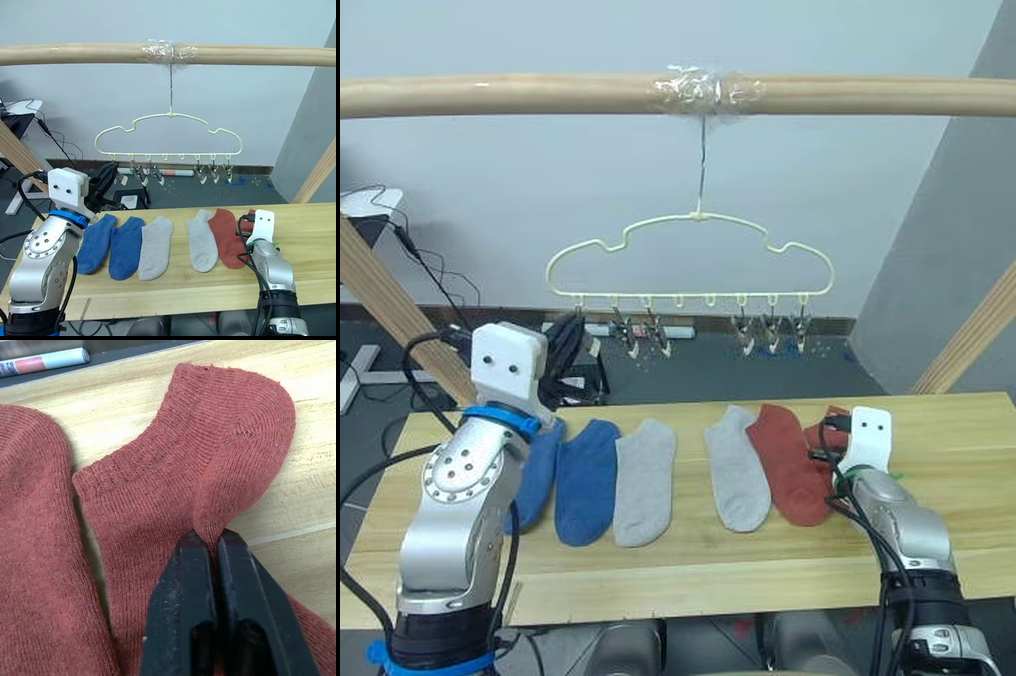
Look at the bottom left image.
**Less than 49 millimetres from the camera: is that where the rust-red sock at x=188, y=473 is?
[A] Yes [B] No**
B

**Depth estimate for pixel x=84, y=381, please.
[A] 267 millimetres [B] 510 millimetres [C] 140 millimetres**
C

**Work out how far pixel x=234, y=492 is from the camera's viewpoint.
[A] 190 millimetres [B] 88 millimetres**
B

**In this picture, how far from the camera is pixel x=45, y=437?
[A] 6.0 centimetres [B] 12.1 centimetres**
B

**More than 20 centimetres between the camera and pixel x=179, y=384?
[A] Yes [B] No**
B

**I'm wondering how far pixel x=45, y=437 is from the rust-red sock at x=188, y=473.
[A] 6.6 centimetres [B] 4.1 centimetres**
A

